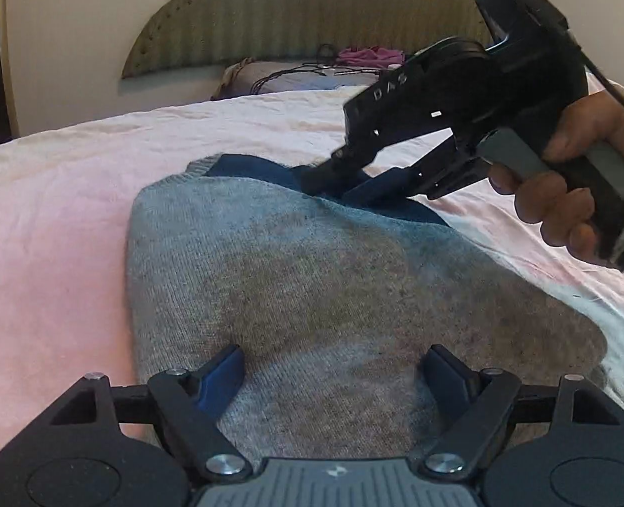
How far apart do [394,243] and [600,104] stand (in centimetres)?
13.4

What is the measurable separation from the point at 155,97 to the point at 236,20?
40.8 centimetres

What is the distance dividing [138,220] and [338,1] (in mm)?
1480

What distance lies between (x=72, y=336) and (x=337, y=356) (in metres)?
0.152

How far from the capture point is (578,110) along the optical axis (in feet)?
0.442

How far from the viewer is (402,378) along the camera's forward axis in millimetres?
143

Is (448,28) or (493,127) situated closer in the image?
(493,127)

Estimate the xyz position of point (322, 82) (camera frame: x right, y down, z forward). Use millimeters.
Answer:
(23, -471, 957)

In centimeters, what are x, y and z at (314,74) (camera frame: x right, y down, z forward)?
(0.1, -53.8, 103.7)

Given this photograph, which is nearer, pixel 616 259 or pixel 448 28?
pixel 616 259

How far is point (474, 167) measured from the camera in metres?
0.219

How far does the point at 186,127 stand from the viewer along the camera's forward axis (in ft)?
1.583

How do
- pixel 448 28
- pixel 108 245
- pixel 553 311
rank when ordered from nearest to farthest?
pixel 553 311, pixel 108 245, pixel 448 28

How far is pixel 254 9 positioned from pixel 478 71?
135.3cm

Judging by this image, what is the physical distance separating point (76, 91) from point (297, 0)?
2.911 feet

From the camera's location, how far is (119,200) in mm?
309

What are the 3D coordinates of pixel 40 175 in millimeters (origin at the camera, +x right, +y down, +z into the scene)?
(-332, -96, 362)

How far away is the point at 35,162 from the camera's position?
15.57 inches

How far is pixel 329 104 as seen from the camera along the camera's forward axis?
0.608 meters

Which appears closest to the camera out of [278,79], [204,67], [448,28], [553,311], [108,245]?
[553,311]

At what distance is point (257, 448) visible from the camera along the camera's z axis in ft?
0.396

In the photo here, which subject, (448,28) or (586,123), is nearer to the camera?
(586,123)

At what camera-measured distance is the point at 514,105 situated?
15.8 centimetres
